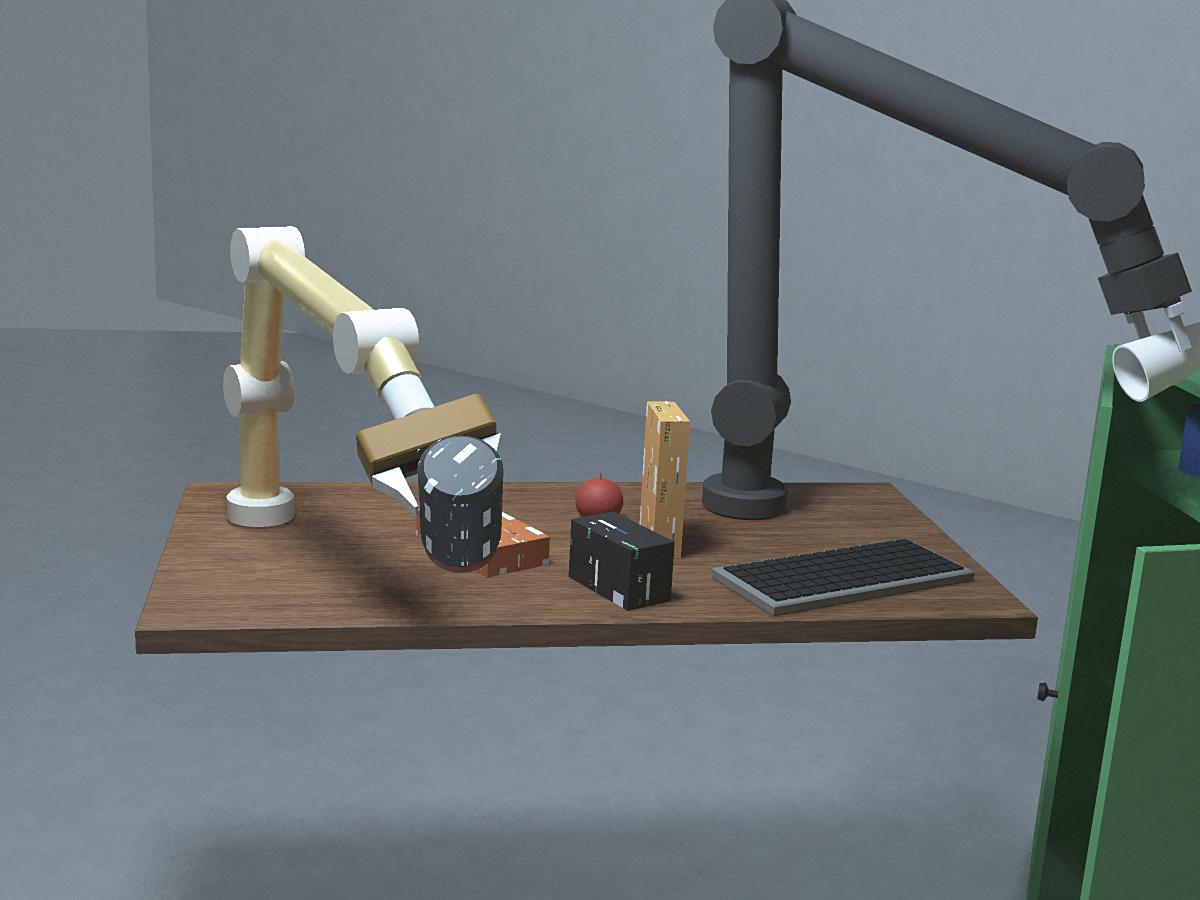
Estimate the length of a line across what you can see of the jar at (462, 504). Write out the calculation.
True size: about 7.7 cm
Edges: (419, 504), (501, 504)
Size in the image = 501 - 419 = 82 px
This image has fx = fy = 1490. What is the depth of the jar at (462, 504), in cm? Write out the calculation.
Depth = focal length * true size / size in the image = 1490 * 7.7 / 82 = 139.9 cm
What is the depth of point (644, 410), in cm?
526.3
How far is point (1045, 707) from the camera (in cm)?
315.3
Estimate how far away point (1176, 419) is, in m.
2.466
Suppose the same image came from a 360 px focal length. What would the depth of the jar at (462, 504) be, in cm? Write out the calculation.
Depth = focal length * true size / size in the image = 360 * 7.7 / 82 = 33.8 cm
